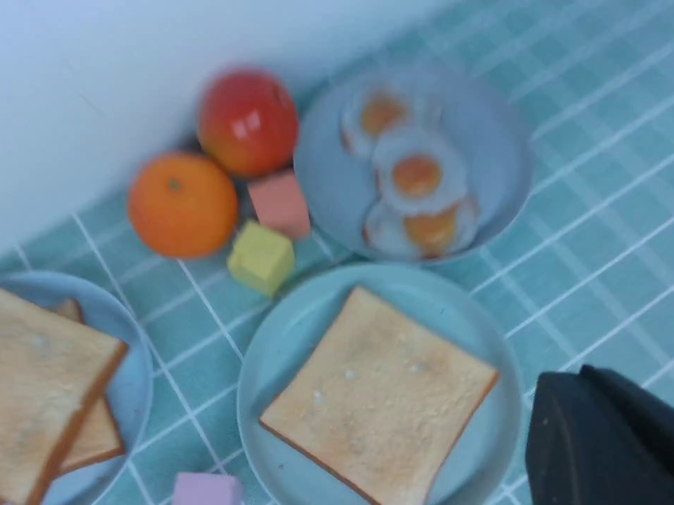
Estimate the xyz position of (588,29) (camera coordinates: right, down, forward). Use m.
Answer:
(0.247, -0.219, 0.630)

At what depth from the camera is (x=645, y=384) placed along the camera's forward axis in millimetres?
454

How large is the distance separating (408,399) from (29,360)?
0.251m

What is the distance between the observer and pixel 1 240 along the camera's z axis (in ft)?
1.625

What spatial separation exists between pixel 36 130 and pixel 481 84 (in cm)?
38.3

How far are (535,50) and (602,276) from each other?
0.245m

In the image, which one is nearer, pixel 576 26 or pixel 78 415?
pixel 78 415

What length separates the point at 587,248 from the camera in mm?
510

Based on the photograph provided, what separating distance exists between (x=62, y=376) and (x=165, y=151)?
0.668ft

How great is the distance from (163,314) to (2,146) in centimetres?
16.1

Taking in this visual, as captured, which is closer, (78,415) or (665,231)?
(78,415)

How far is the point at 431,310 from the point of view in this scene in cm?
47.3

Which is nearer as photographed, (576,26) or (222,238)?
(222,238)

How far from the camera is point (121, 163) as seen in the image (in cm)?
51.0

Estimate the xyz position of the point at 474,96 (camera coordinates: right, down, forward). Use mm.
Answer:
(126, -144, 588)

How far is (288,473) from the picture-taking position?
1.377ft

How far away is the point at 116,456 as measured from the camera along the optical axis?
42.1 cm

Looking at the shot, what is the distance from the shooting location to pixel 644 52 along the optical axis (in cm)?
61.2

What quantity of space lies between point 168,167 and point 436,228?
0.679 ft

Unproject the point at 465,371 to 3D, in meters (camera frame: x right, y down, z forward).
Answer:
(0.084, 0.078, 0.414)

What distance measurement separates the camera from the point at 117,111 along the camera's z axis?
46.7 cm
